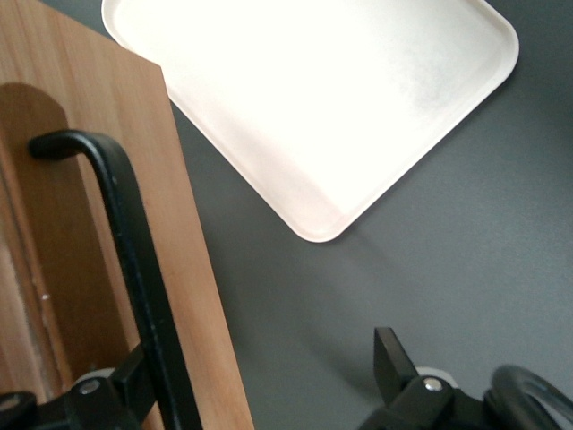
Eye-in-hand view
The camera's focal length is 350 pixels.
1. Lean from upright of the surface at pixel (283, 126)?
89 degrees
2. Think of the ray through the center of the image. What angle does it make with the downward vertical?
17 degrees
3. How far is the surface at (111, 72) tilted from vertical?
2 degrees
